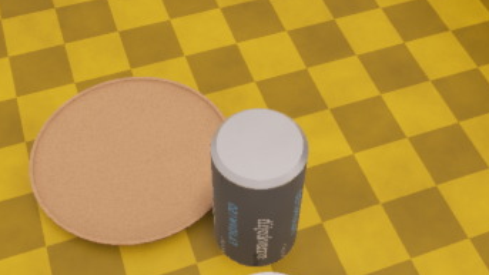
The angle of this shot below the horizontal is 54°.
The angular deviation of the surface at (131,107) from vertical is 90°.
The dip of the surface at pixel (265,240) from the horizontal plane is 90°.
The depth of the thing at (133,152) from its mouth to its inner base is 0.9 cm.
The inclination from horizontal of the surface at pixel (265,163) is 0°.
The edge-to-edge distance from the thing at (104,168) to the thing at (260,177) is 0.5 cm.
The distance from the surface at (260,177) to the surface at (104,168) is 19.4 cm.
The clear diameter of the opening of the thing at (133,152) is 16.6 cm.
